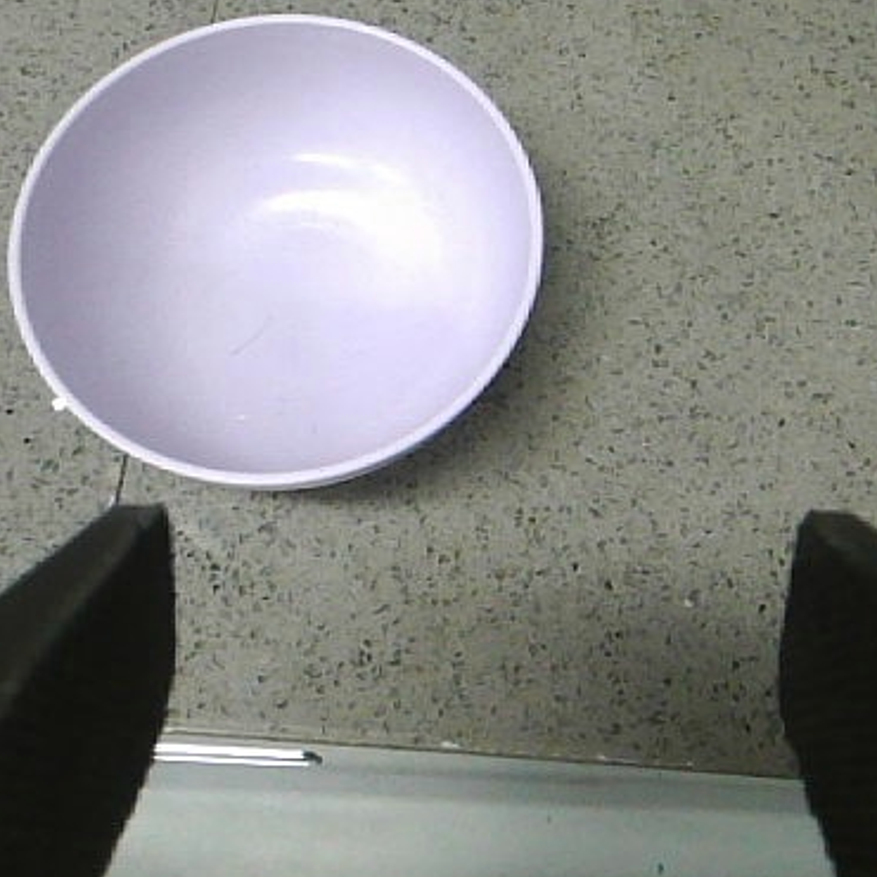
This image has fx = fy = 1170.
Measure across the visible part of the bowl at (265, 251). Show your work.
Real span ~ 13.4 cm
Edges: (10, 251), (541, 251)
Apparent span = 541 - 10 = 531 px
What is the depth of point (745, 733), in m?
0.309
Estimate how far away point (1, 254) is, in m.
0.360
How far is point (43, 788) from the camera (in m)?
0.086
